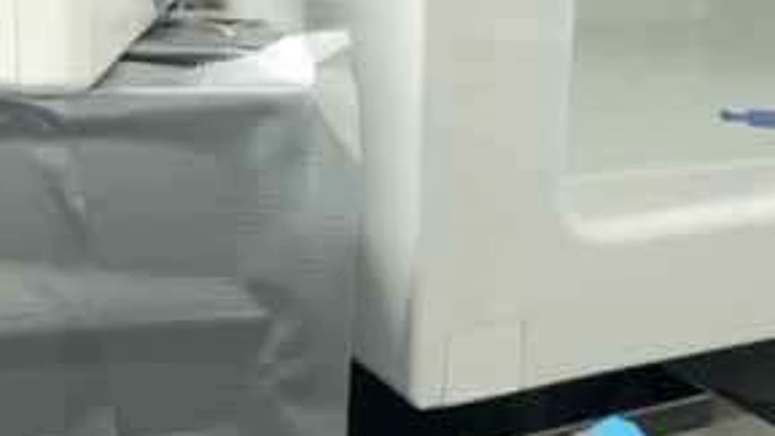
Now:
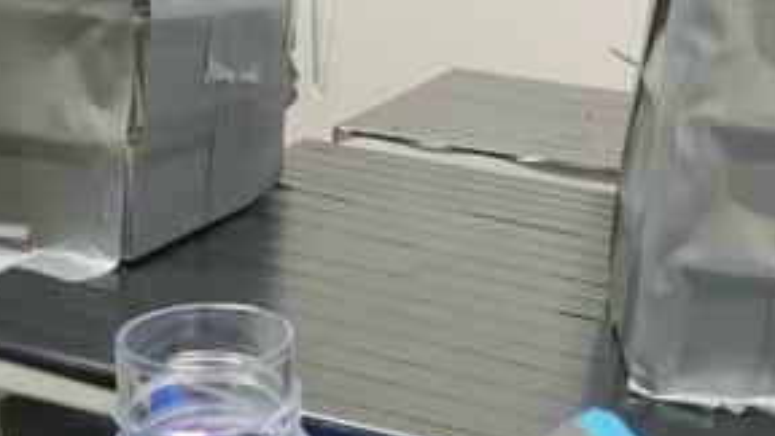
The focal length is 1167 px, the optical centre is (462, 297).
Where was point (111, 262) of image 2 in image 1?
out of view
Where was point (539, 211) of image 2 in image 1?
out of view
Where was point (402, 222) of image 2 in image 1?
out of view
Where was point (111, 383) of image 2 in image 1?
out of view
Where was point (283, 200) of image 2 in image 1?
out of view
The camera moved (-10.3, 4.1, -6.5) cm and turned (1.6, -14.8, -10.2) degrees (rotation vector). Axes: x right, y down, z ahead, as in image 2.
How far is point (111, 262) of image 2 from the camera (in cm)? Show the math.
Match in image 1: out of view, so can't triangulate
Depth by eye: about 34.5 cm
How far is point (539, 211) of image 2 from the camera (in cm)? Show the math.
Match in image 1: out of view, so can't triangulate
Depth by eye: about 44.7 cm
